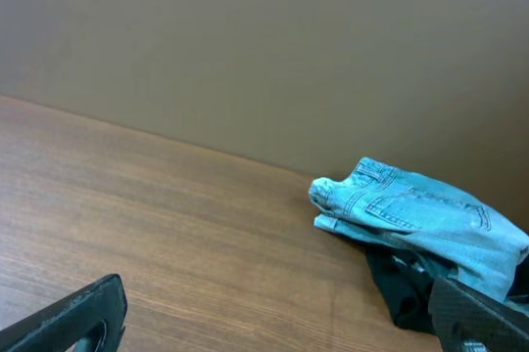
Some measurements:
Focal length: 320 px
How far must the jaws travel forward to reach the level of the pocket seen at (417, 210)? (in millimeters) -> About 275 millimeters.
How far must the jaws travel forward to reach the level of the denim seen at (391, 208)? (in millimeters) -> About 282 millimeters.
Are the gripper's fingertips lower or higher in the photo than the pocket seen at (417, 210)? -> Lower.
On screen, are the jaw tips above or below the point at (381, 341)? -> Above.
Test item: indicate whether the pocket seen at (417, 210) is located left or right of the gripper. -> Right.
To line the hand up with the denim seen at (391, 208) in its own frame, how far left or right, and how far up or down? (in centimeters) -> 13.5 centimeters to the right, 13.7 centimeters down.
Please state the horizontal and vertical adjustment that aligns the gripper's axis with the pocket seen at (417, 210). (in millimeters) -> 166 millimeters to the right, 136 millimeters down.
